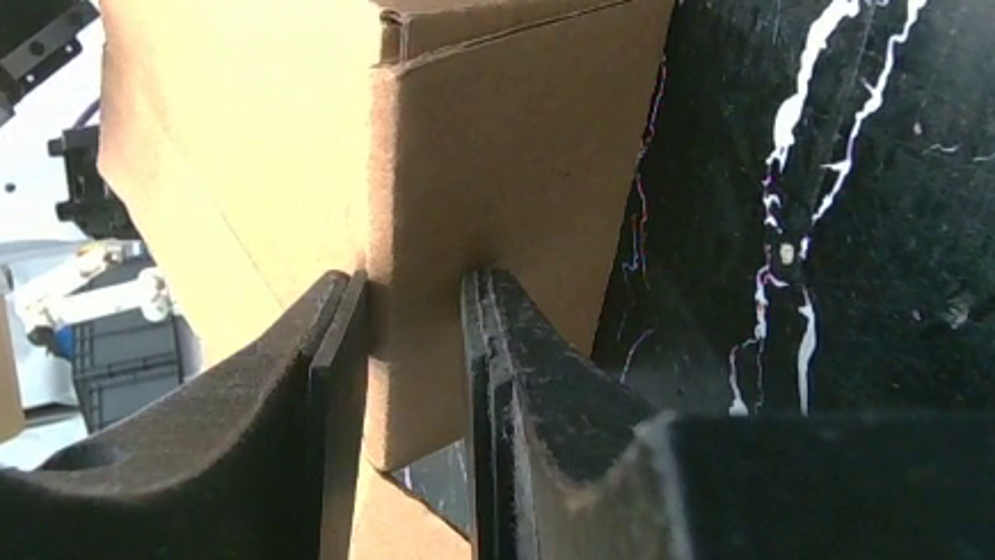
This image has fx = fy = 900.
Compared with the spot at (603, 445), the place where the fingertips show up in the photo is higher.
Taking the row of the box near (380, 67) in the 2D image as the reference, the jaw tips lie below it.
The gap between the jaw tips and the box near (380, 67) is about 44mm.
